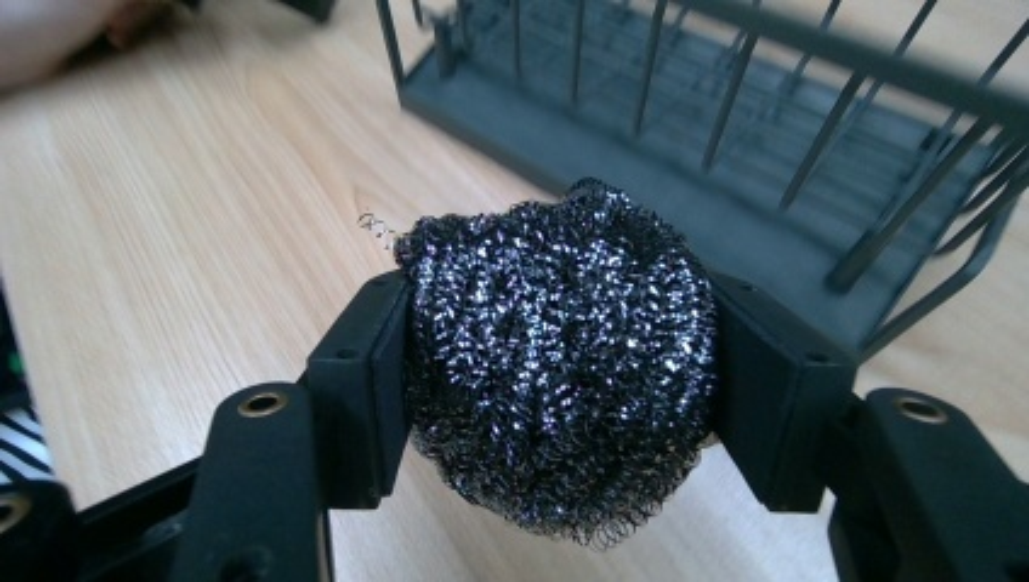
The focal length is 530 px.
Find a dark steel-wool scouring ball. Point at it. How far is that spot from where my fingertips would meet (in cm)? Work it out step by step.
Where the fingertips would meet: pixel (555, 321), depth ≈ 11.2 cm
Dark steel-wool scouring ball: pixel (561, 381), depth ≈ 8.1 cm
Ahead = object depth - fingertip depth = 8.1 - 11.2 = -3.1 cm
Right of the fingertips ≈ -0.1 cm
Down from the fingertips ≈ 0.7 cm
Straight-line distance = √(ahead² + right² + down²) = √((-3.1)² + (-0.1)² + 0.7²) = 3.2 cm
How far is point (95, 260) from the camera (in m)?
0.224
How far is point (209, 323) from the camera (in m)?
0.204
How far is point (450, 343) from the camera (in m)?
0.085
